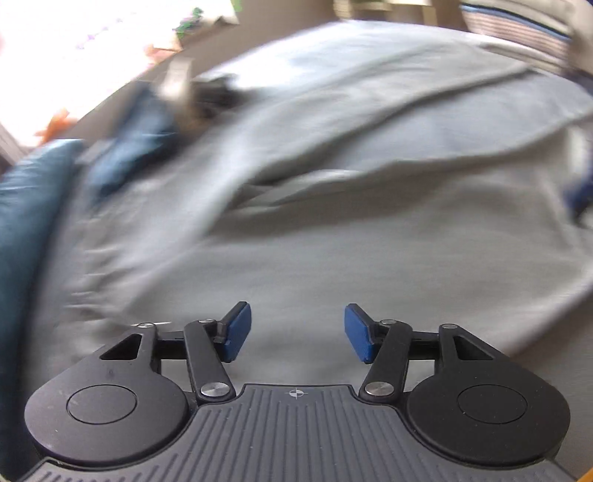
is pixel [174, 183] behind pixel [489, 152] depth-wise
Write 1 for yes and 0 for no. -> 1
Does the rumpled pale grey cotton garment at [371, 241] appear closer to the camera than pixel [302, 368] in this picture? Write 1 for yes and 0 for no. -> 0
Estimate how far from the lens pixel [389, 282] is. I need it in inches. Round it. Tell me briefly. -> The scene depth at pixel [389, 282] is 8 in.
